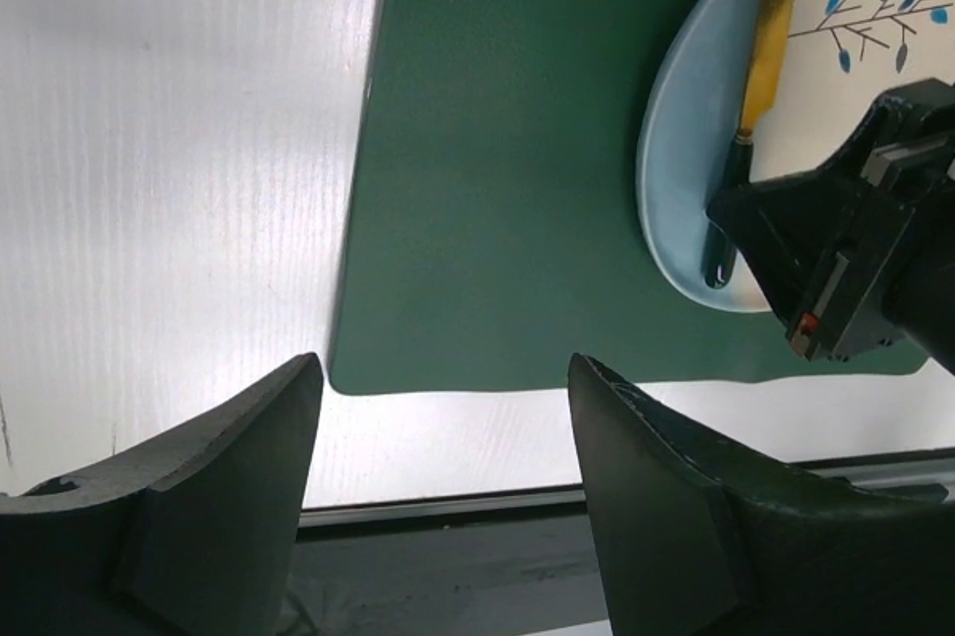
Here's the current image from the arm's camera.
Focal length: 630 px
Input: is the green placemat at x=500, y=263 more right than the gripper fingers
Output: Yes.
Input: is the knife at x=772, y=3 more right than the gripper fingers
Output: Yes.
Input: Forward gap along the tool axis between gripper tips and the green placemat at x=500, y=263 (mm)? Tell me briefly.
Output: About 115 mm.
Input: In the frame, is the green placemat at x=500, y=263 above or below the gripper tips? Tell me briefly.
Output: In the frame, the green placemat at x=500, y=263 is above the gripper tips.
